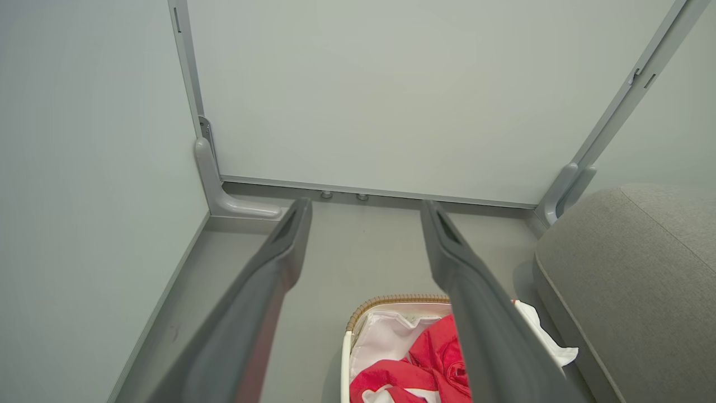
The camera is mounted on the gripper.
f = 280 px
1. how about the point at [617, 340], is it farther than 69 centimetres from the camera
No.
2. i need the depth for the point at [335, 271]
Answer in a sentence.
It's roughly 62.2 centimetres from the lens.
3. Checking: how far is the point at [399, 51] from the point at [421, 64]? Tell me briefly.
About 5.5 centimetres, straight-line.
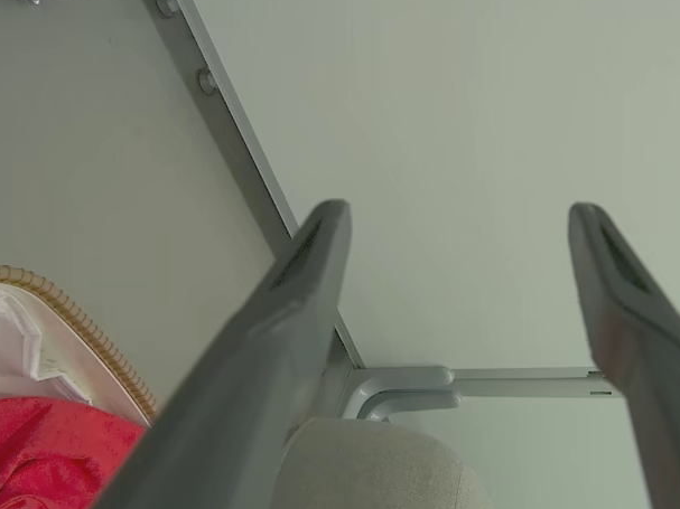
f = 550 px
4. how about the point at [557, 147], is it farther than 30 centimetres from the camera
Yes.
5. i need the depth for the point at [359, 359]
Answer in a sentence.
It's roughly 98.3 centimetres from the lens.
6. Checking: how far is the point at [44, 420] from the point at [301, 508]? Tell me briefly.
About 30.8 centimetres, straight-line.
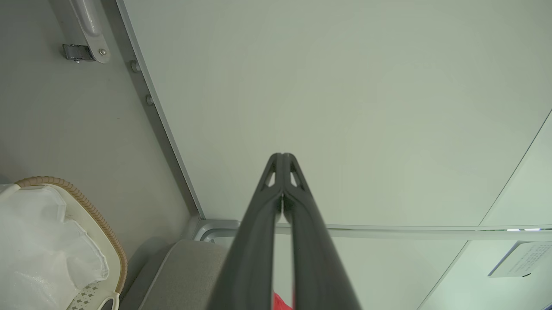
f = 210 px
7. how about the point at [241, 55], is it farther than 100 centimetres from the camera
No.
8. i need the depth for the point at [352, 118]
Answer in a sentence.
It's roughly 58.4 centimetres from the lens.
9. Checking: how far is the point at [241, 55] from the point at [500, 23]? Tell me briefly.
About 58.6 centimetres, straight-line.
